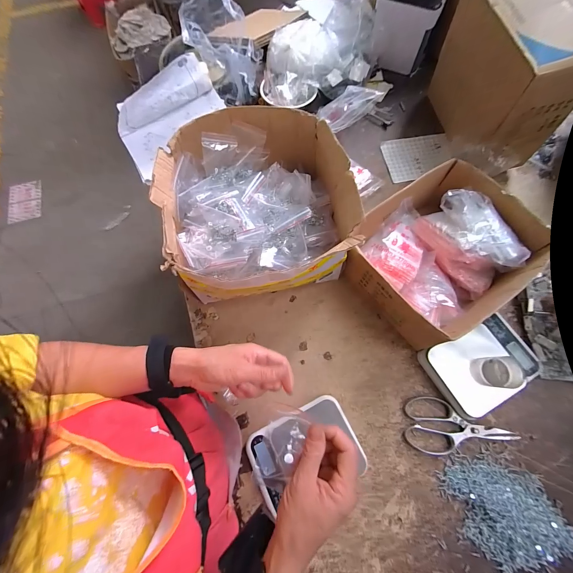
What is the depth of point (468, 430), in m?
0.481
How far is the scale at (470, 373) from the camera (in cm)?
52.0
